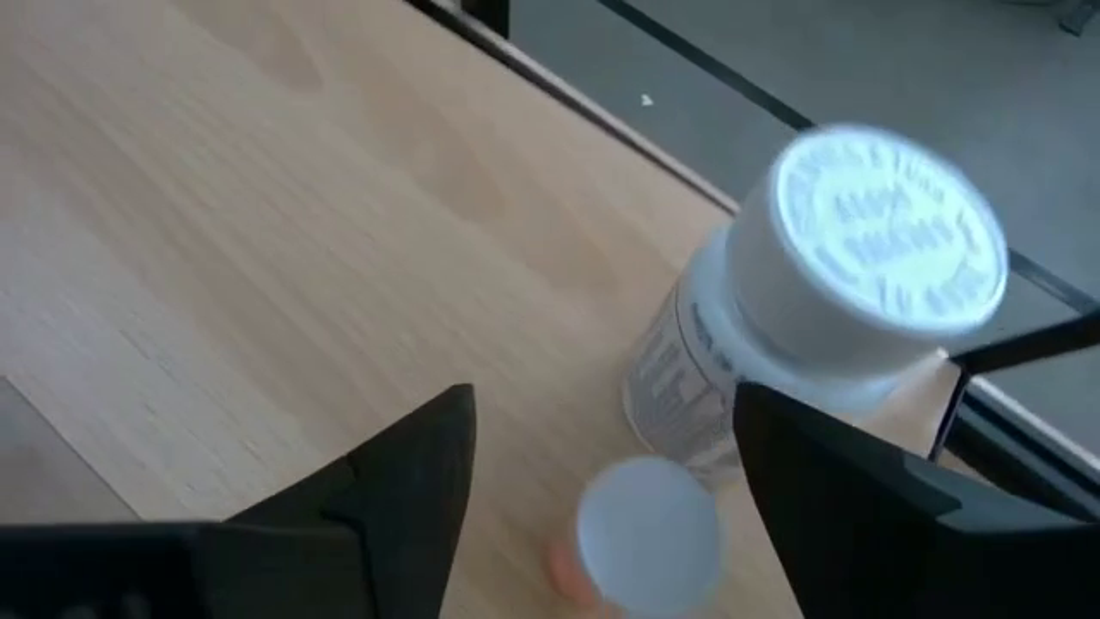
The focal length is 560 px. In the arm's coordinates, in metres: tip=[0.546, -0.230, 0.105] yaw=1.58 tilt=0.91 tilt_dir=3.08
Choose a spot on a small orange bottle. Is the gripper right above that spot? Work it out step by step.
Small orange bottle: at (640, 533)
Where the gripper would land: (582, 474)
Offset right in the image ≈ 0.002 m
Offset up in the image ≈ -0.025 m
Image right, in the arm's axes = (cos(yaw), sin(yaw)) = (cos(1.58), sin(1.58)) = (-0.009, 1.000)
Image up, in the arm's axes = (-sin(yaw), cos(yaw)) = (-1.000, -0.009)
Move = offset right × image right + offset up × image up = 0.002 × (-0.009, 1.000) + (-0.025) × (-1.000, -0.009) = (0.025, 0.002) m
Goal = tip + move = (0.546, -0.230) + (0.025, 0.002) = (0.571, -0.228) m
Length of the move = √(0.025² + 0.002²) = 0.025 m
Lined up (within 0.02 m)? 0.025 ≥ 0.02, so no
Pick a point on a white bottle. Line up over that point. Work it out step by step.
White bottle: at (808, 327)
Where the gripper would land: (582, 474)
Offset right in the image ≈ 0.027 m
Offset up in the image ≈ 0.003 m
Image right, in the arm's axes = (cos(yaw), sin(yaw)) = (cos(1.58), sin(1.58)) = (-0.009, 1.000)
Image up, in the arm's axes = (-sin(yaw), cos(yaw)) = (-1.000, -0.009)
Move = offset right × image right + offset up × image up = 0.027 × (-0.009, 1.000) + 0.003 × (-1.000, -0.009) = (-0.003, 0.027) m
Goal = tip + move = (0.546, -0.230) + (-0.003, 0.027) = (0.543, -0.203) m
Length of the move = √((-0.003)² + 0.027²) = 0.027 m
Lined up to begin with (within 0.02 m)? 0.027 ≥ 0.02, so no
